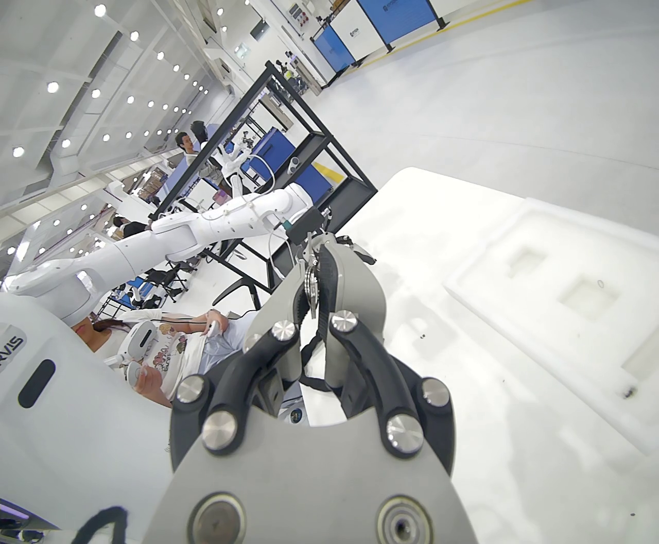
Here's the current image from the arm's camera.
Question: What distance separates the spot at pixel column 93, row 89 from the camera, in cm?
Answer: 369.3 cm

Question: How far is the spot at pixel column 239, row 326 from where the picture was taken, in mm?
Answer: 943 mm

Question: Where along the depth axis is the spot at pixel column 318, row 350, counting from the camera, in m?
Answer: 0.591 m

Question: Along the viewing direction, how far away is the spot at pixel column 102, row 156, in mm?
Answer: 5044 mm

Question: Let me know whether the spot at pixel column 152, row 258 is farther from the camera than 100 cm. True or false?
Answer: False

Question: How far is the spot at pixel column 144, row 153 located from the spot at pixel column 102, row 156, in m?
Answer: 0.849 m

